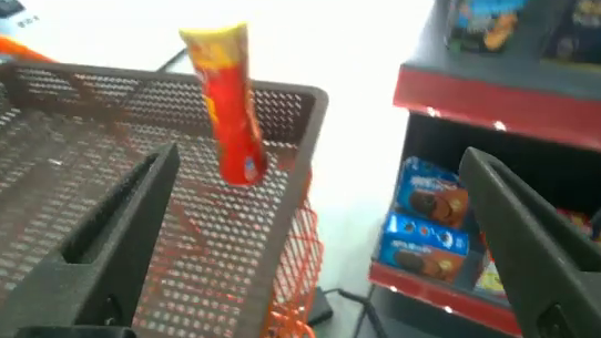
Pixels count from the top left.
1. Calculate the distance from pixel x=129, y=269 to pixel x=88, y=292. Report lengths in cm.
approximately 1.9 cm
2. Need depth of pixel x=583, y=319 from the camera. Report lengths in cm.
approximately 6.8 cm
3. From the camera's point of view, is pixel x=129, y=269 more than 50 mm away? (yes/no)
yes
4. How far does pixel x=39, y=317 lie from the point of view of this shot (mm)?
approximately 63 mm
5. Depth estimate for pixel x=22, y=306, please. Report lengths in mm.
approximately 67 mm
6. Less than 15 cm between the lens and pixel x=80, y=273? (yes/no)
yes
